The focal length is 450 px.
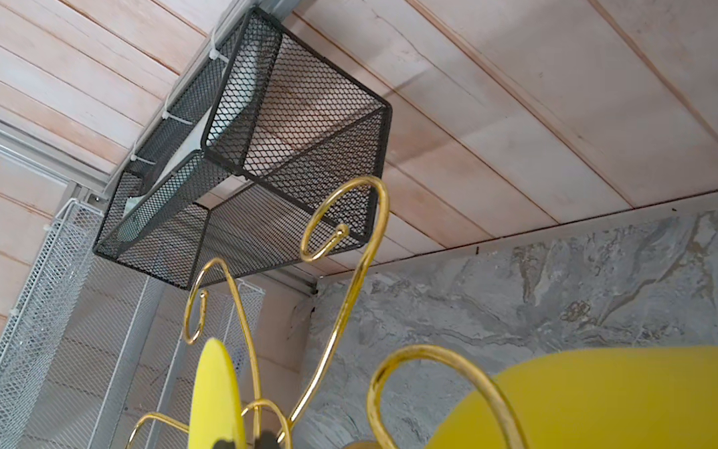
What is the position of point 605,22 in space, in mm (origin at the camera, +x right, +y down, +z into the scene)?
(151, -123, 339)

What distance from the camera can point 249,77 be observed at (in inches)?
10.83

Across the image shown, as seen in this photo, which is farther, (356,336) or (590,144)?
(356,336)

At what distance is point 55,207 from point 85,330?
0.17 metres

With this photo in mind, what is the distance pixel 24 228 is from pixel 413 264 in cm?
54.1

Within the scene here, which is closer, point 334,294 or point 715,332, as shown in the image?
point 715,332

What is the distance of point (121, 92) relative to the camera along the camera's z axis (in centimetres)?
44.8

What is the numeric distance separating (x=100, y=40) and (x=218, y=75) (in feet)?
0.51

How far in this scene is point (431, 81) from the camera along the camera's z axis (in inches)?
15.50

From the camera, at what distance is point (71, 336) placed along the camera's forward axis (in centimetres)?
54.4

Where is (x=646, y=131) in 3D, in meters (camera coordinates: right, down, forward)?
(0.211, -0.068, 0.418)

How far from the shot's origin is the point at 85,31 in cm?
37.7

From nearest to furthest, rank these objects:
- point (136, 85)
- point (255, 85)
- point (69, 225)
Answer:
point (255, 85) < point (136, 85) < point (69, 225)

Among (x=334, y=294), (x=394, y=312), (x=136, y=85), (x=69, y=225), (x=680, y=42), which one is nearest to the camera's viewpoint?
(x=680, y=42)

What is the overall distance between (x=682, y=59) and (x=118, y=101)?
486mm

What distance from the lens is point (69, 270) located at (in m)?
0.50

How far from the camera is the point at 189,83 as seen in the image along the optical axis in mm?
365

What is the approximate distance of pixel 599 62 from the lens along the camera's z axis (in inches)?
14.42

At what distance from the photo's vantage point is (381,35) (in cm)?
36.0

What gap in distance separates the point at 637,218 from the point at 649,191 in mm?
24

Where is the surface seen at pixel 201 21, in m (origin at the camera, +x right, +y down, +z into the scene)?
(-0.135, -0.165, 0.363)

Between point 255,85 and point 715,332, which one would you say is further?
point 715,332

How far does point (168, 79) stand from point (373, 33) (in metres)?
0.21
